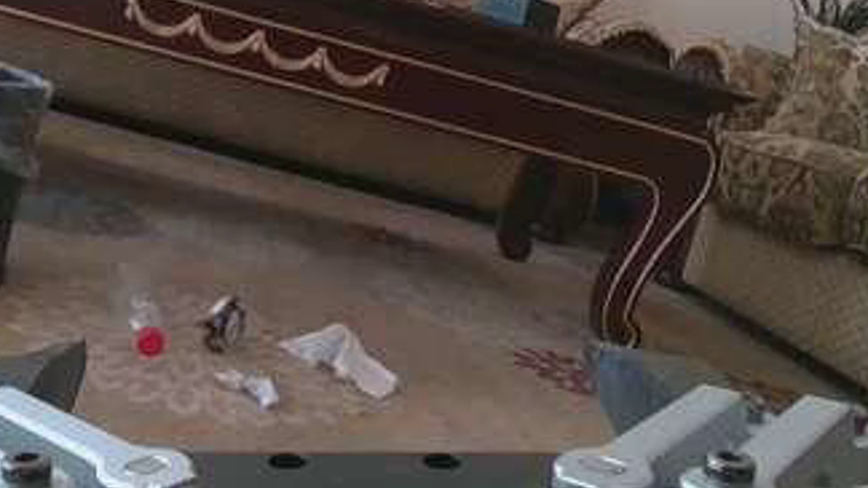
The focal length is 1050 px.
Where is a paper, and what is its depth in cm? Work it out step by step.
Position in the image: (333, 347)
Edge pixels: (308, 335), (398, 383)
Apparent span = sqrt((398 - 308)**2 + (383 - 335)**2) = 102 px
Actual span ~ 13.0 cm
Distance from the camera = focal length * actual span / apparent span = 1050 * 13.0 / 102 = 133.8 cm
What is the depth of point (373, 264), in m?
2.030
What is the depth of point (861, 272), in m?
1.977
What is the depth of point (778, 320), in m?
2.205
